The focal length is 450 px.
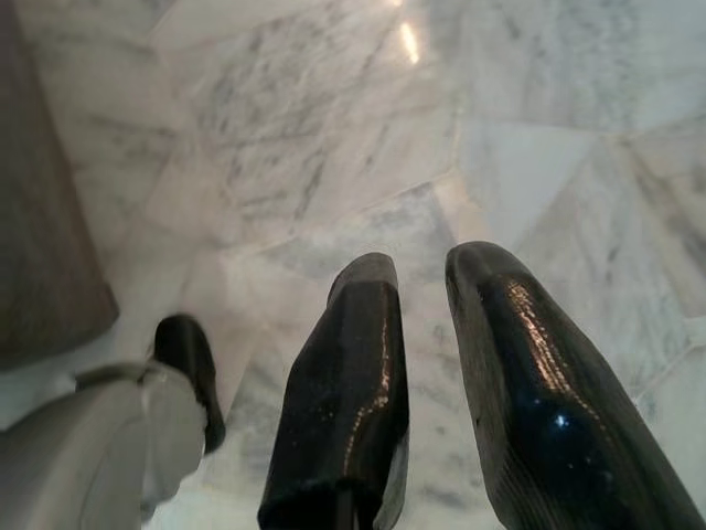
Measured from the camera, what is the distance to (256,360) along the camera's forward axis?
64.2 cm

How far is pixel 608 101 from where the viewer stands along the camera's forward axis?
79.4 centimetres

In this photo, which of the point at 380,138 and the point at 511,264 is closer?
the point at 511,264

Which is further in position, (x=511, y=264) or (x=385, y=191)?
(x=385, y=191)

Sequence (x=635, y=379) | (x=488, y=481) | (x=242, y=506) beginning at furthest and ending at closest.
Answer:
1. (x=635, y=379)
2. (x=242, y=506)
3. (x=488, y=481)

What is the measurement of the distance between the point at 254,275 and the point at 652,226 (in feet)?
2.278

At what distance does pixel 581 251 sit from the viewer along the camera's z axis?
0.745 meters

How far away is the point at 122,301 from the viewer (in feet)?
2.031

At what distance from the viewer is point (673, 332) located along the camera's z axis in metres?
0.769

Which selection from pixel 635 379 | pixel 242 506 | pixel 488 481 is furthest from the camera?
pixel 635 379

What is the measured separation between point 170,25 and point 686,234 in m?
0.929

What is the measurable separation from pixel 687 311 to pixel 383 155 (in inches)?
23.80

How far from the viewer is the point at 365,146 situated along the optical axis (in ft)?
2.233

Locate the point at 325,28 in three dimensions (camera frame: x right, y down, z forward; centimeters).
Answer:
(-4.3, -35.4, 67.6)

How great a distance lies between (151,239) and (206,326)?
0.480 ft

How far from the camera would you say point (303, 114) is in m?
0.666

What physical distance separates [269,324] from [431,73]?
1.521ft

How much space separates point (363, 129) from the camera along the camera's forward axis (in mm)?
681

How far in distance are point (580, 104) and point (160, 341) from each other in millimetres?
781

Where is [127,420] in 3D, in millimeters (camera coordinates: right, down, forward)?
(-124, 87, 241)

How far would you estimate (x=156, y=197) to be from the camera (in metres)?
0.633

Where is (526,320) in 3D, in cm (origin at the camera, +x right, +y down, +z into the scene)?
(2.5, 0.9, 6.4)

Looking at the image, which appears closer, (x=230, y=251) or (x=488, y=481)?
(x=488, y=481)
